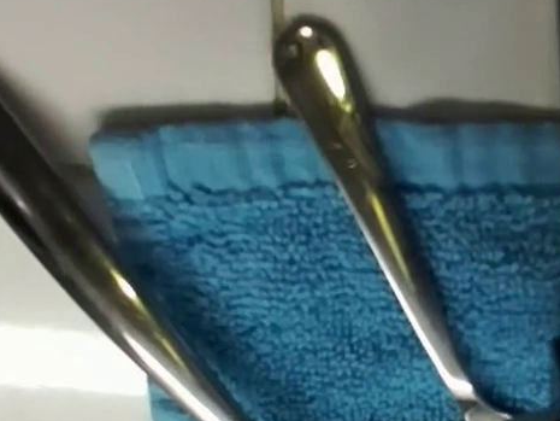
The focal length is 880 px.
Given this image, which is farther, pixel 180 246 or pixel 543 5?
pixel 180 246

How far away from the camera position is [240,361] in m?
0.19

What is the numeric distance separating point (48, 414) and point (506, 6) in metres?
0.14

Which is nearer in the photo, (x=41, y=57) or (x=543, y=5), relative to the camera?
(x=543, y=5)

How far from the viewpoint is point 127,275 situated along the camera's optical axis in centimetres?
18.4

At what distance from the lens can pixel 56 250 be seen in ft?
0.60

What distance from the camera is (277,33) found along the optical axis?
6.28 inches

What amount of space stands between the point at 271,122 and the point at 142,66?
0.03m

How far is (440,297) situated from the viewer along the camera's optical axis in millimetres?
169

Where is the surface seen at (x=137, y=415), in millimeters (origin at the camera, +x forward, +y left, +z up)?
(207, 31, -46)

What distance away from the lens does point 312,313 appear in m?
0.18

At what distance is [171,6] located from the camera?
16.2 centimetres

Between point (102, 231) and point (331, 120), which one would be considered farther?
point (102, 231)

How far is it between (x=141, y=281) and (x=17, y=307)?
3.2cm

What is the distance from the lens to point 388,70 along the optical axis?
15.7 cm

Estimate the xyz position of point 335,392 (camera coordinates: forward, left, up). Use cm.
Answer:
(18.7, -1.2, -3.9)

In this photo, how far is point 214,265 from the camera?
0.590 feet

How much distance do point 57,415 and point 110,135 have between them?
7.4cm

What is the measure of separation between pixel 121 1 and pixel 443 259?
72 millimetres

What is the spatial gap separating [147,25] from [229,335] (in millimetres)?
62

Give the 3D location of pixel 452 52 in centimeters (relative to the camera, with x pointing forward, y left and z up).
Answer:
(15.2, -3.0, 2.7)
